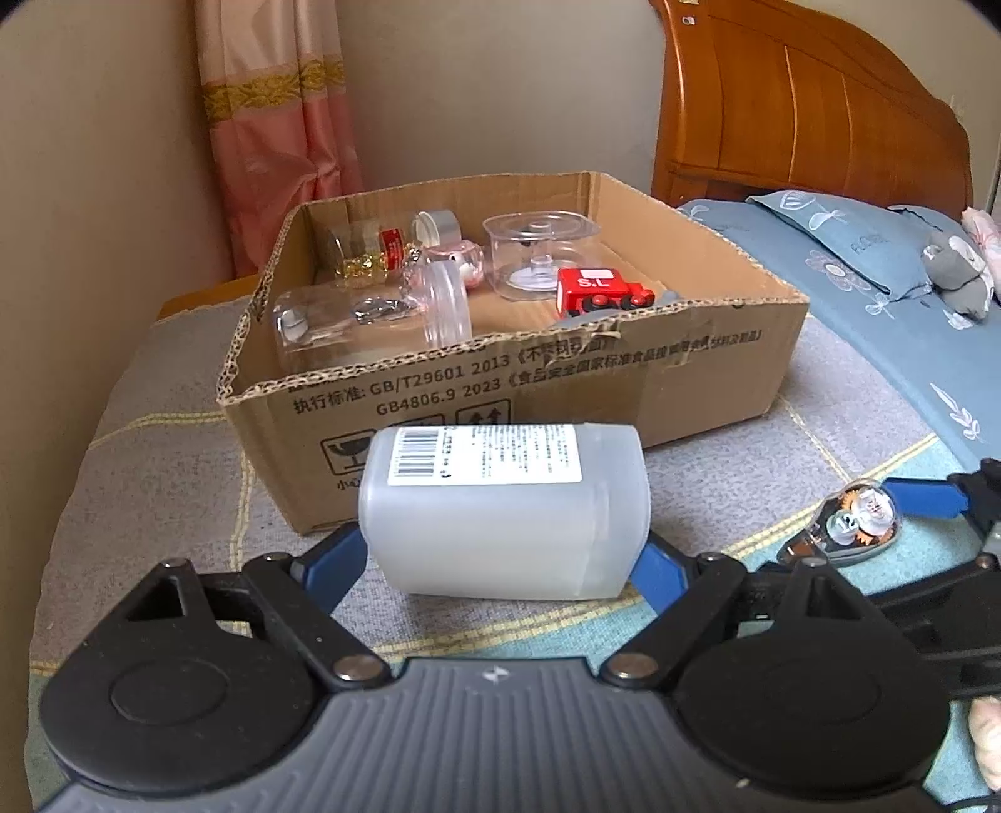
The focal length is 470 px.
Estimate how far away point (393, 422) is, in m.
0.155
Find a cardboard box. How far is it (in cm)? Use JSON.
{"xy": [564, 388], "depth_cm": 16.7}
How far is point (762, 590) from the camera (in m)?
0.083
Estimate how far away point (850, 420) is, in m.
0.234
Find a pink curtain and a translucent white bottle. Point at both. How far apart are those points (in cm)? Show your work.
Pink curtain: at (280, 137), depth ~ 53.8 cm
Translucent white bottle: at (502, 519), depth ~ 12.0 cm
Gap in the image plane ~ 54.1 cm
Depth gap = 53.8 - 12.0 = 41.8 cm
Straight-line distance = sqrt(gap in the image plane**2 + depth gap**2) = sqrt(54.1**2 + 41.8**2) = 68.4 cm
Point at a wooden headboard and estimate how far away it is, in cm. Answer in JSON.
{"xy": [812, 112], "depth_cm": 79.2}
